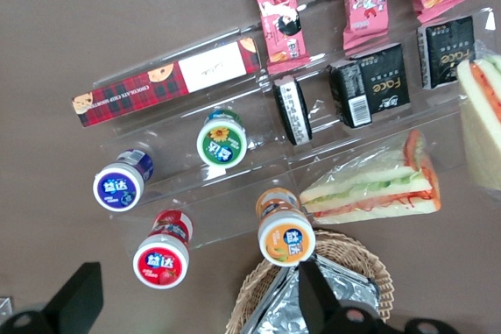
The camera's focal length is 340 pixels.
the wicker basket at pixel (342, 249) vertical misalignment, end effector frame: down by 153 mm
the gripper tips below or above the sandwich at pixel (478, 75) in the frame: below
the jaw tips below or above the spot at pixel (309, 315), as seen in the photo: above
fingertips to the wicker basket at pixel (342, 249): 438 mm
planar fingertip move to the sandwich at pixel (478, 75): right by 264 mm and up by 102 mm
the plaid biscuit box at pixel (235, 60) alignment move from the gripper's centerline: right by 21 mm and up by 126 mm
